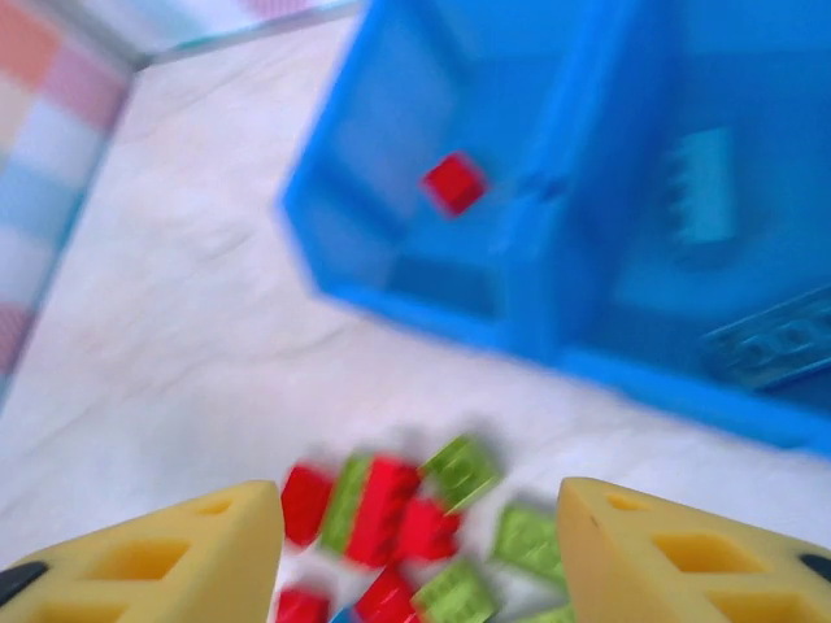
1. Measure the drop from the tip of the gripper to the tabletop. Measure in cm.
21.2 centimetres
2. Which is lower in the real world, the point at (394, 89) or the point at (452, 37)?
the point at (452, 37)
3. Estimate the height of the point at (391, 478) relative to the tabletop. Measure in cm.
3.1 centimetres
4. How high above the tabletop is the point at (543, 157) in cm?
11.2 centimetres
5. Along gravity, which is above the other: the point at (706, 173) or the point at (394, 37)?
the point at (394, 37)
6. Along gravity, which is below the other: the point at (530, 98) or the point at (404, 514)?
the point at (530, 98)
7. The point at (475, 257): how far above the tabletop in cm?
0.0 centimetres
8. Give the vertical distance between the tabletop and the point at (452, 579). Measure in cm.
1.9 centimetres
